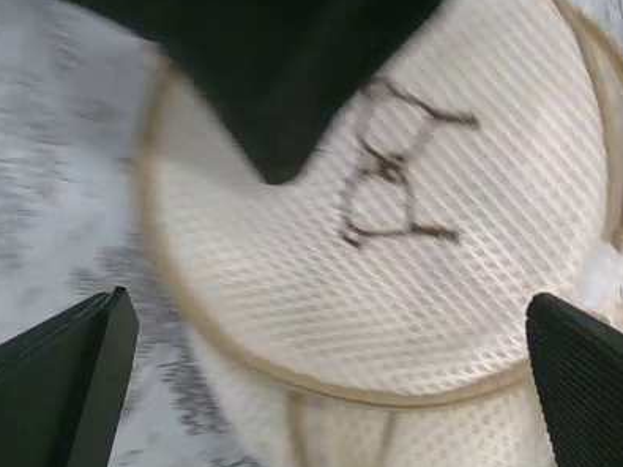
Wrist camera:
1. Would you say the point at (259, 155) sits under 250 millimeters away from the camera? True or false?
True.
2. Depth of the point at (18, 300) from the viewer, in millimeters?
255 millimeters.
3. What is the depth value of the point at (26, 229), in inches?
10.1 inches.
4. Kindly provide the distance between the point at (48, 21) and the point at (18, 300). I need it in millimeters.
106 millimeters.
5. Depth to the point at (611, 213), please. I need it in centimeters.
24.7 centimeters.
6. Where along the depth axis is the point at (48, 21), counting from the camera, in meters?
0.259 meters.
